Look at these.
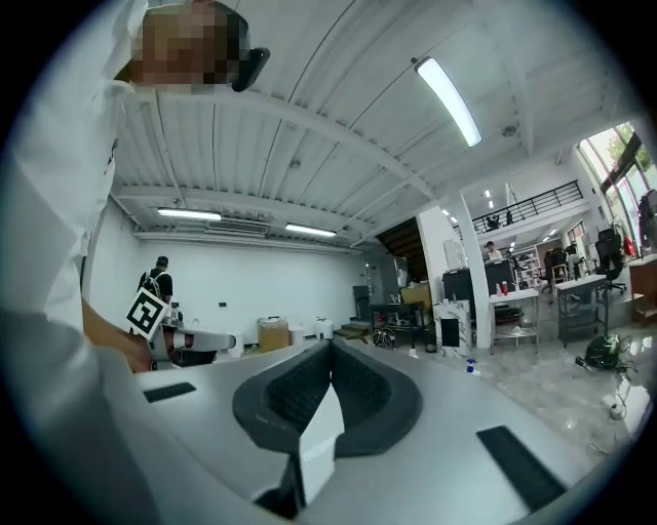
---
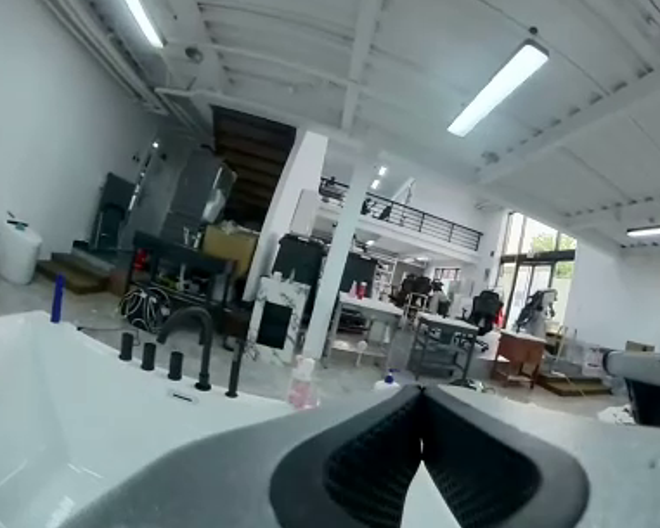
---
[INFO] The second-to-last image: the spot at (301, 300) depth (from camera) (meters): 4.20
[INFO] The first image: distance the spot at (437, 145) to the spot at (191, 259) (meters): 5.24
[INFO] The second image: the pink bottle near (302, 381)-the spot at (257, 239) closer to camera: pink bottle near (302, 381)
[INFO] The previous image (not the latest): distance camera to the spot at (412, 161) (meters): 1.96
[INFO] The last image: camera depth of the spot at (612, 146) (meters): 1.42
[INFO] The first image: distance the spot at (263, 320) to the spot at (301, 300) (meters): 1.18
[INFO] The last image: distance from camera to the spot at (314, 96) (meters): 2.92
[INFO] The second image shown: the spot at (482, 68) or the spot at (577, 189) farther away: spot at (577, 189)
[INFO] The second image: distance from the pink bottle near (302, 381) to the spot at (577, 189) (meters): 3.90
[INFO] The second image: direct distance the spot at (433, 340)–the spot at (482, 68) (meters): 3.30
